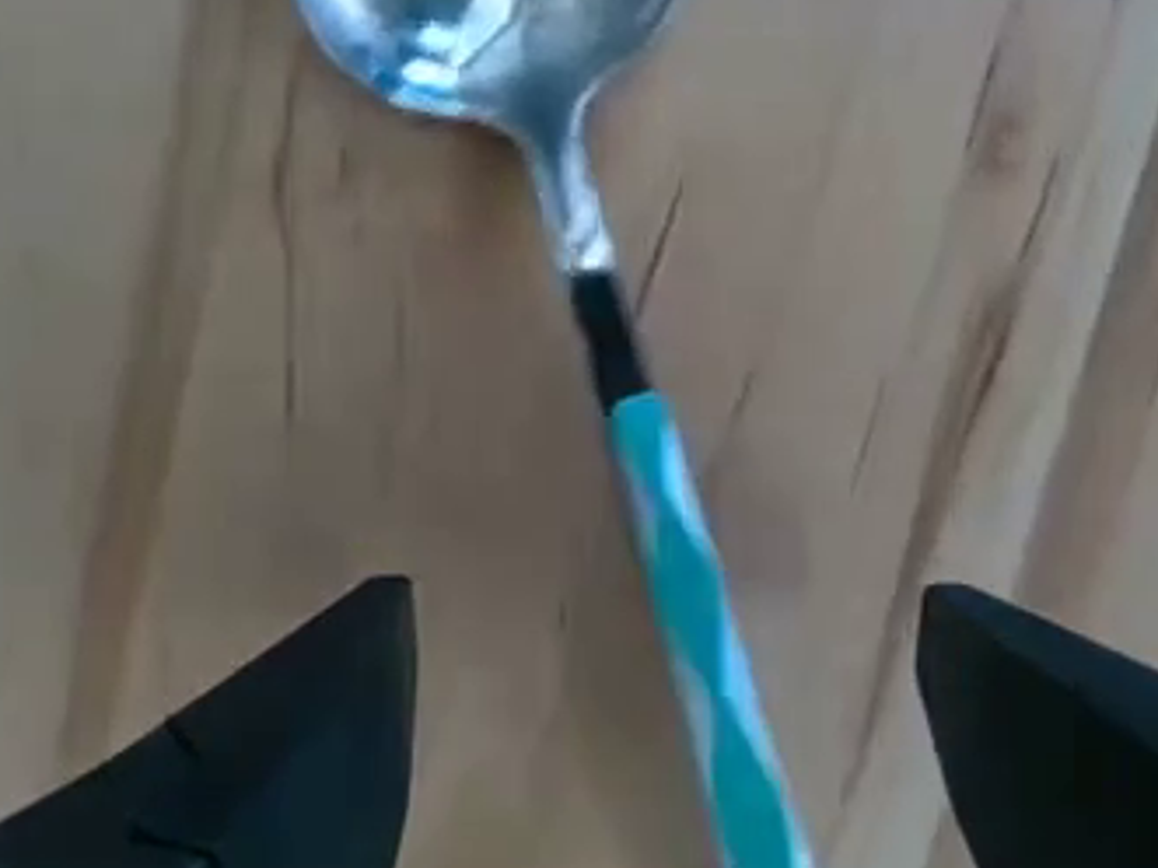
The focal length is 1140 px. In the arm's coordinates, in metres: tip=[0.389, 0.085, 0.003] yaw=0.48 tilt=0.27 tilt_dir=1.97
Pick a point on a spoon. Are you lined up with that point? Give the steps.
Spoon: pixel (676, 554)
Spot straight below the gripper: (703, 624)
Offset right in the picture ≈ -0.003 m
Offset up in the picture ≈ 0.006 m
Picture right, in the arm's axes = (cos(yaw), sin(yaw)) = (cos(0.48), sin(0.48)) = (0.887, 0.462)
Picture up, in the arm's axes = (-sin(yaw), cos(yaw)) = (-0.462, 0.887)
Move = offset right × picture right + offset up × picture up = -0.003 × (0.887, 0.462) + 0.006 × (-0.462, 0.887) = (-0.005, 0.004) m
New position = tip + move = (0.389, 0.085) + (-0.005, 0.004) = (0.384, 0.089) m
Distance to move = √((-0.005)² + 0.004²) = 0.006 m
Lined up (within 0.02 m)? 0.006 < 0.02, so yes
